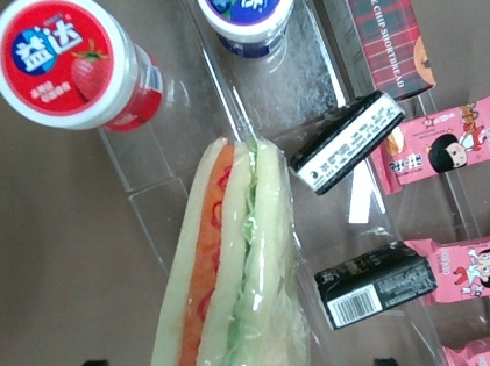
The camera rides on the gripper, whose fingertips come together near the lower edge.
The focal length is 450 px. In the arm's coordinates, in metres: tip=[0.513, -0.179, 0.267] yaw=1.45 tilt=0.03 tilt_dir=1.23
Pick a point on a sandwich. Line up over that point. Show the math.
Sandwich: pixel (234, 289)
Going straight down, the gripper lands at: (249, 321)
Offset right in the picture ≈ -0.007 m
Offset up in the picture ≈ 0.011 m
Picture right, in the arm's axes = (cos(yaw), sin(yaw)) = (cos(1.45), sin(1.45)) = (0.121, 0.993)
Picture up, in the arm's axes = (-sin(yaw), cos(yaw)) = (-0.993, 0.121)
Move = offset right * picture right + offset up * picture up = -0.007 * (0.121, 0.993) + 0.011 * (-0.993, 0.121) = (-0.012, -0.006) m
New position = tip + move = (0.513, -0.179) + (-0.012, -0.006) = (0.501, -0.185) m
Distance to move = sqrt((-0.012)^2 + (-0.006)^2) = 0.013 m
Already lined up (within 0.02 m)? 0.013 < 0.02, so yes
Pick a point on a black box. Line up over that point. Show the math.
Black box: pixel (375, 288)
Going straight down, the gripper lands at: (249, 321)
Offset right in the picture ≈ 0.078 m
Offset up in the picture ≈ -0.017 m, after correcting for the viewing angle (in raw pixels, the point is above the landing spot)
Picture right, in the arm's axes = (cos(yaw), sin(yaw)) = (cos(1.45), sin(1.45)) = (0.121, 0.993)
Picture up, in the arm's axes = (-sin(yaw), cos(yaw)) = (-0.993, 0.121)
Move = offset right * picture right + offset up * picture up = 0.078 * (0.121, 0.993) + (-0.017) * (-0.993, 0.121) = (0.026, 0.075) m
New position = tip + move = (0.513, -0.179) + (0.026, 0.075) = (0.539, -0.104) m
Distance to move = sqrt(0.026^2 + 0.075^2) = 0.079 m
Already lined up (within 0.02 m)? 0.079 >= 0.02, so no
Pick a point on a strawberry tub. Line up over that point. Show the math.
Strawberry tub: pixel (71, 64)
Going straight down, the gripper lands at: (249, 321)
Offset right in the picture ≈ -0.069 m
Offset up in the picture ≈ 0.109 m
Picture right, in the arm's axes = (cos(yaw), sin(yaw)) = (cos(1.45), sin(1.45)) = (0.121, 0.993)
Picture up, in the arm's axes = (-sin(yaw), cos(yaw)) = (-0.993, 0.121)
Move = offset right * picture right + offset up * picture up = -0.069 * (0.121, 0.993) + 0.109 * (-0.993, 0.121) = (-0.117, -0.055) m
New position = tip + move = (0.513, -0.179) + (-0.117, -0.055) = (0.396, -0.234) m
Distance to move = sqrt((-0.117)^2 + (-0.055)^2) = 0.129 m
Already lined up (within 0.02 m)? 0.129 >= 0.02, so no
